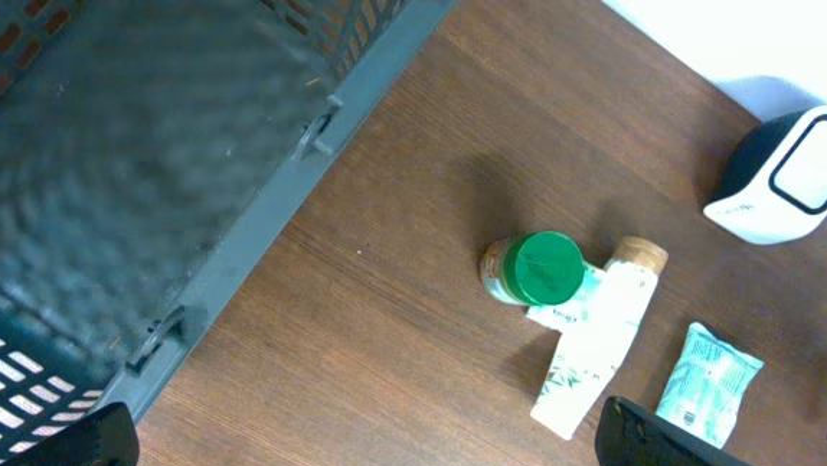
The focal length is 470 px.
1. Is the width of the jar too great for fingers that open to 3cm?
A) No
B) Yes
B)
2. The jar stays put; if you carried the teal plastic packet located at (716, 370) there, would you move it right or left across the image?
A) left
B) right
A)
3. In the photo, compared with the jar, is the teal plastic packet down or up?
A) up
B) down
B)
